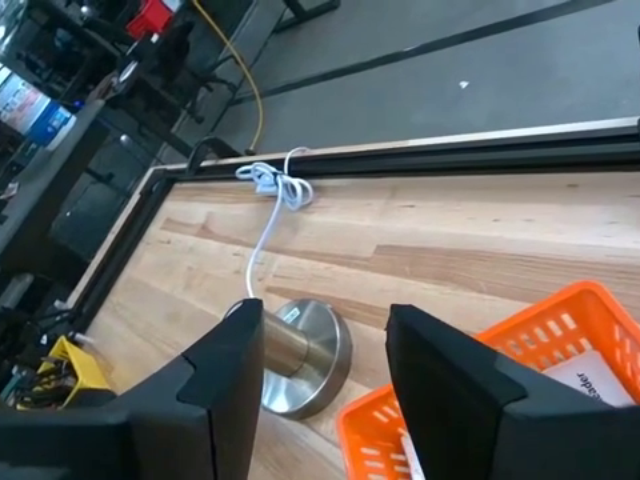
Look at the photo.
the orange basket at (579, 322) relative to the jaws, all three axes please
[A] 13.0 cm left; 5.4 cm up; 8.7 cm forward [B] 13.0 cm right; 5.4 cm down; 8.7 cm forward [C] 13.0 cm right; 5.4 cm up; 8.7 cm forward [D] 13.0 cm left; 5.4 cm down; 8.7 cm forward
[B]
